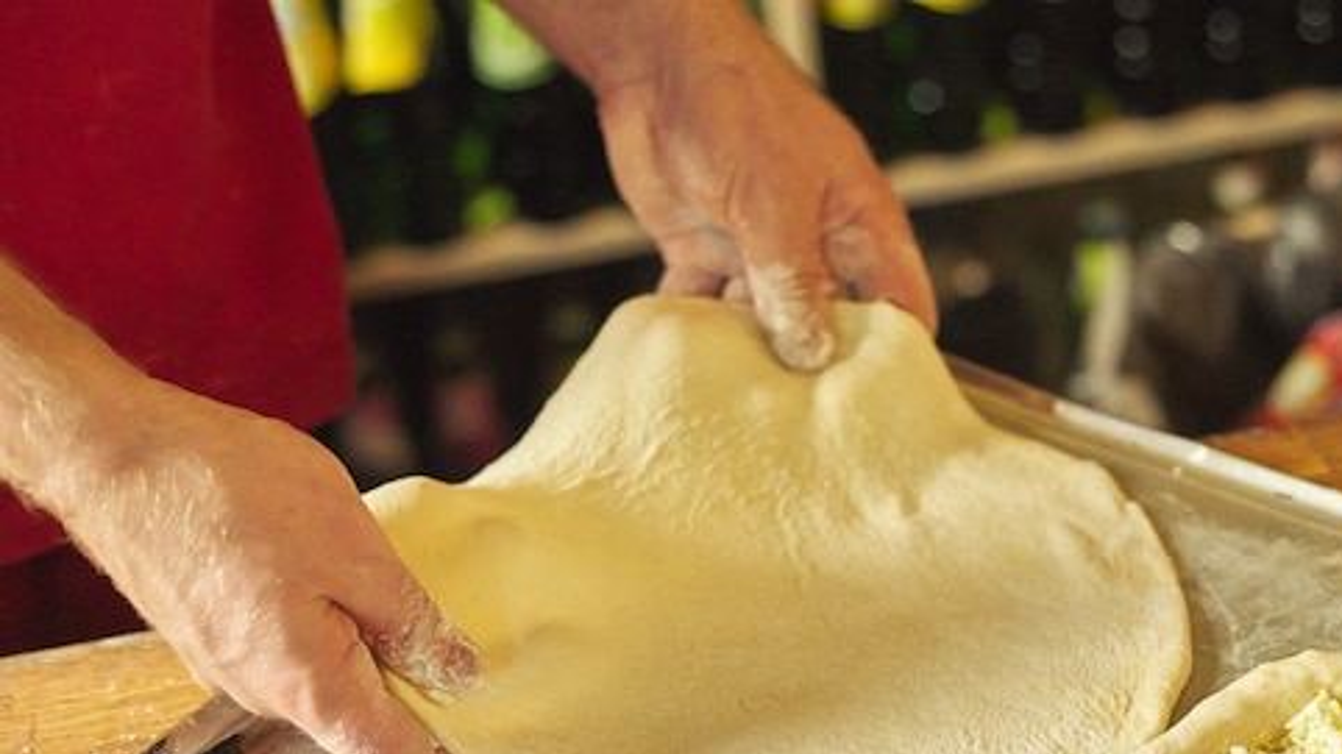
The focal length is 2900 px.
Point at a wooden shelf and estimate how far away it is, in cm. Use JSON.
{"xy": [942, 179], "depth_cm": 179.4}
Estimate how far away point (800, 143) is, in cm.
115.5
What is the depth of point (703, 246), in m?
1.186
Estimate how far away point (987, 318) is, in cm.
193.0
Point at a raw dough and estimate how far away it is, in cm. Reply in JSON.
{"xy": [789, 610], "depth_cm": 105.1}
